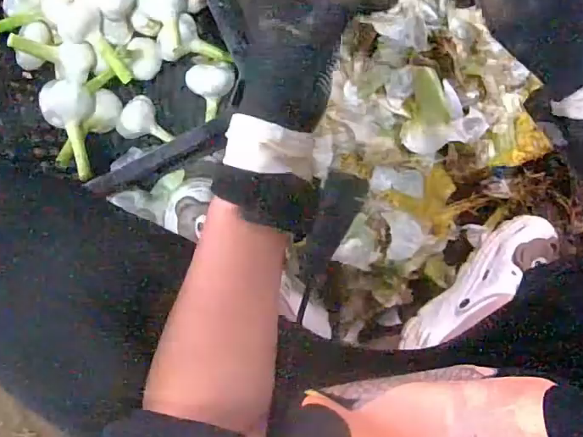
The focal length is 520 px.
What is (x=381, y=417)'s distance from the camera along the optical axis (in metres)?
0.276

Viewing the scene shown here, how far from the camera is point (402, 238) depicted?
62.5 centimetres

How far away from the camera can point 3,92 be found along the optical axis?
56.0 centimetres

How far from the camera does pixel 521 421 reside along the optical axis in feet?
0.783

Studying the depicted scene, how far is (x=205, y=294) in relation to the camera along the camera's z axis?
317 mm
